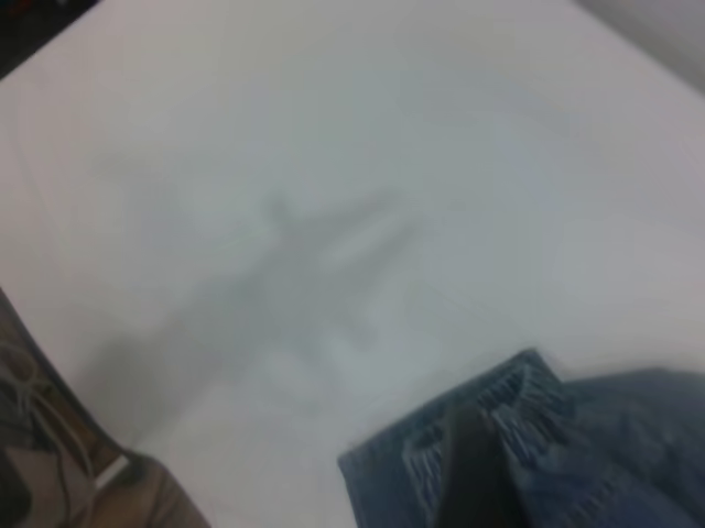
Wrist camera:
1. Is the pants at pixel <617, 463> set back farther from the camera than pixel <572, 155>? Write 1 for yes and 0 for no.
0
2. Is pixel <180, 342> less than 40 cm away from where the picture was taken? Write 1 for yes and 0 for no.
0
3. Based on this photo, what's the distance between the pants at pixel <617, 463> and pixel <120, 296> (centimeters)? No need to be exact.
44 cm.
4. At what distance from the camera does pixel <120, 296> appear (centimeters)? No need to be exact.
62 cm.
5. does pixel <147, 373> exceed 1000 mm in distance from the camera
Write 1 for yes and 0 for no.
0
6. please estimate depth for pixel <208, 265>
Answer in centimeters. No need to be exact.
61 cm.
